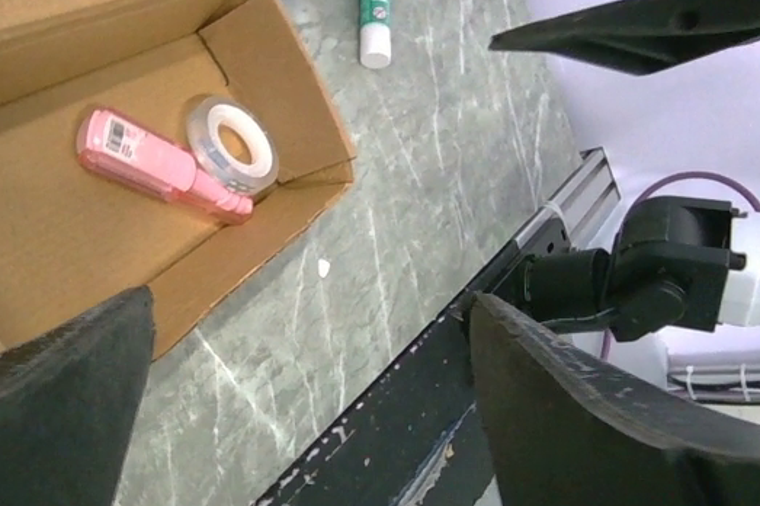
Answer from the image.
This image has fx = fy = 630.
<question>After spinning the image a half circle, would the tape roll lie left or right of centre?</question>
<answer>Right.</answer>
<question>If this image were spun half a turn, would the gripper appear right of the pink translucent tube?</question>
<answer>No.</answer>
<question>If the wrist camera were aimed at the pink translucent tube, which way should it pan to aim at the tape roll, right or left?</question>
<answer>Right.</answer>
